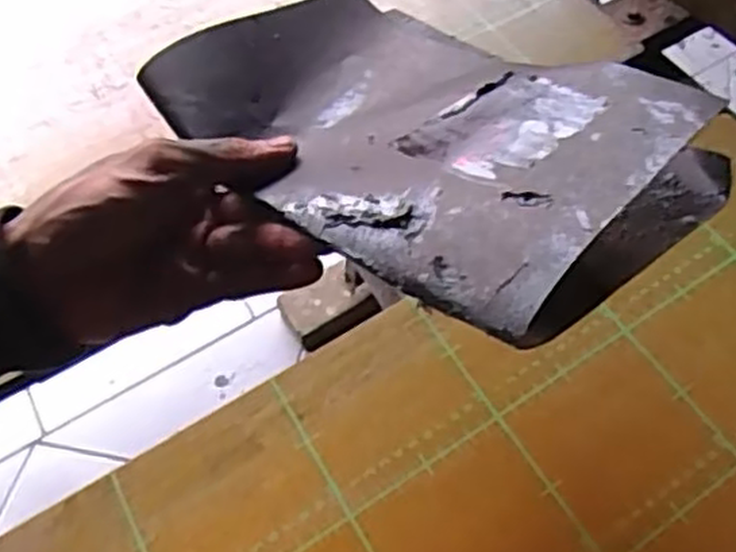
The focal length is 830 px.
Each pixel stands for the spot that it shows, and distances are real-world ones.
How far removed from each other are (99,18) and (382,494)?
48.1 cm

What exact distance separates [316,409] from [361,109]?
7.66 inches

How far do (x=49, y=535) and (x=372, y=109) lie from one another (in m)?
0.295

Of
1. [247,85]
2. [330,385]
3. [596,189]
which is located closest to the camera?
[596,189]

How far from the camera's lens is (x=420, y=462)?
0.500 metres

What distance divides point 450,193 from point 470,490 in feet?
0.717

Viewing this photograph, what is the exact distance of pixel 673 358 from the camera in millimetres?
521

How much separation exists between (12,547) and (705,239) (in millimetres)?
458

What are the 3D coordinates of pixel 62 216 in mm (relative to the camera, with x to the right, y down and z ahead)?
(-117, -24, 332)

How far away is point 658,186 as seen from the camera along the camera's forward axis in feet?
1.276

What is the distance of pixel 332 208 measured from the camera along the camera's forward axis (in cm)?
34.8

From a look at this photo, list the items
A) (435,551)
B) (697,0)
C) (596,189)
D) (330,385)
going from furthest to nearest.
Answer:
(697,0) → (330,385) → (435,551) → (596,189)

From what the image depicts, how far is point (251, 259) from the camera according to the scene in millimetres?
375

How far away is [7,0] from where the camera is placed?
741mm

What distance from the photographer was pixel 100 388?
1537 millimetres

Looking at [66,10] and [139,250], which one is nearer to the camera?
[139,250]

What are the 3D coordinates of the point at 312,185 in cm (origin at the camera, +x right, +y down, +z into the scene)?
(-2.4, -4.1, 36.9)

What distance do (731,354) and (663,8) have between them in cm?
35.1

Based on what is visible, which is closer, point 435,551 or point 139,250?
point 139,250

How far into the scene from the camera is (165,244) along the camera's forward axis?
1.201 ft

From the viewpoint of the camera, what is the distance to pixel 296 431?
0.515 meters

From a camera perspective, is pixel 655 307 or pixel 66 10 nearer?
pixel 655 307

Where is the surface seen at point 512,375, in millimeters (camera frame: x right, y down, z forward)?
(91, 60, 522)
